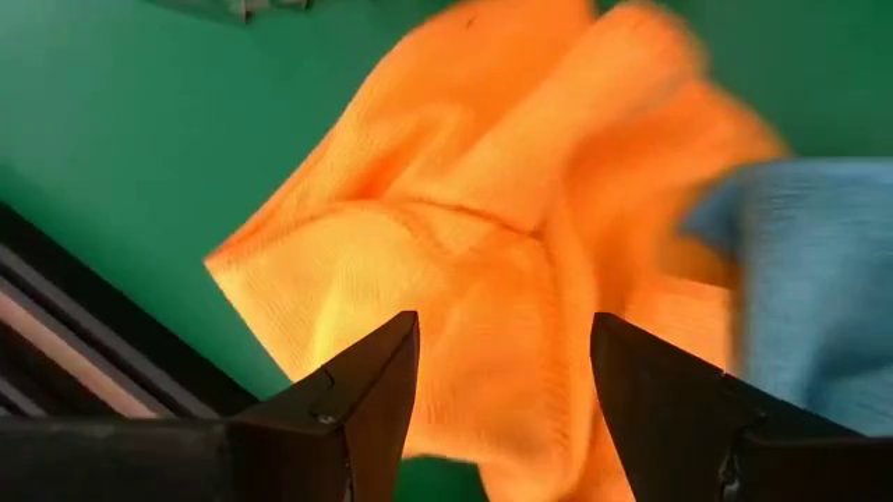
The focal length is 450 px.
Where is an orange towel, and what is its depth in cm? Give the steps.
Location: (482, 202)
Edges: (348, 106), (722, 362)
Span in the image = sqrt((722 - 348)^2 + (362 - 106)^2) = 453 px
Actual span: about 14.4 cm
Distance from the camera = focal length * actual span / span in the image = 450 * 14.4 / 453 = 14.3 cm
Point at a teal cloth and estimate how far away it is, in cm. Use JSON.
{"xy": [796, 216], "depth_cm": 13.0}
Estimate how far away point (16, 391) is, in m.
0.195
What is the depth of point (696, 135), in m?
0.139
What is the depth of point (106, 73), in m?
0.187
